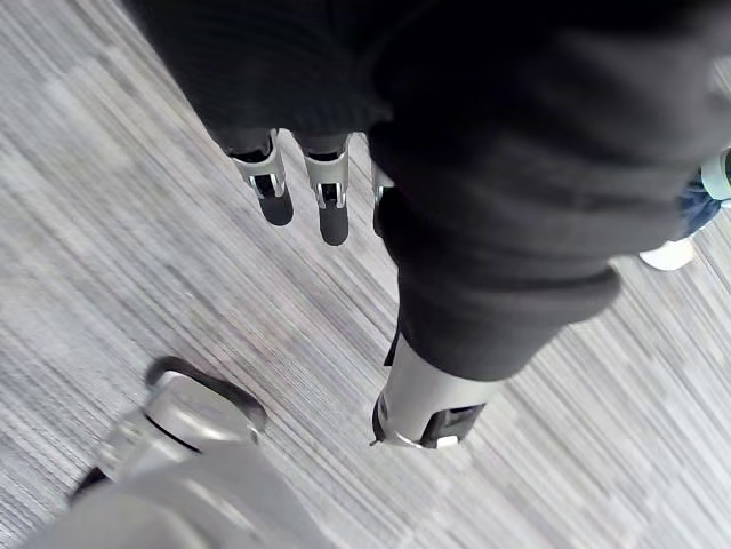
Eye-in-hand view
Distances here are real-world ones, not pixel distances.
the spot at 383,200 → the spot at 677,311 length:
1121 millimetres
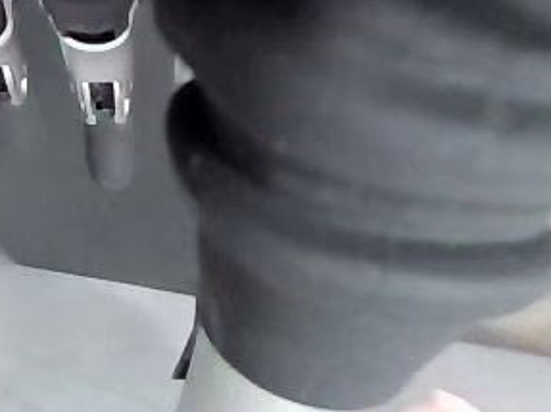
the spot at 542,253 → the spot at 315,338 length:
26 millimetres
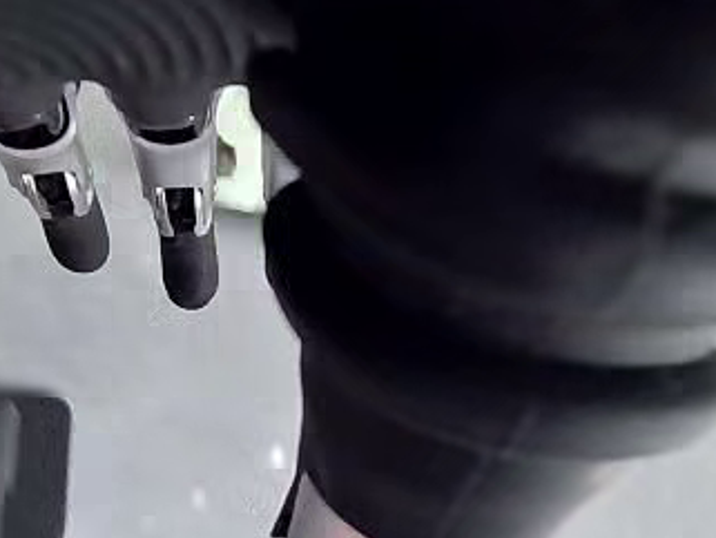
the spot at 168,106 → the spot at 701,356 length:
75 millimetres
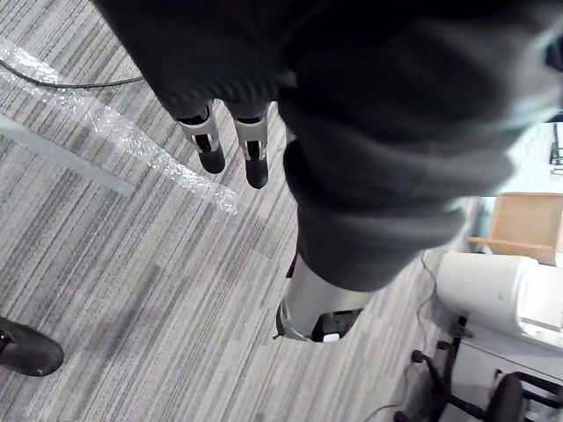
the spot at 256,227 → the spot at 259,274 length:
143 millimetres
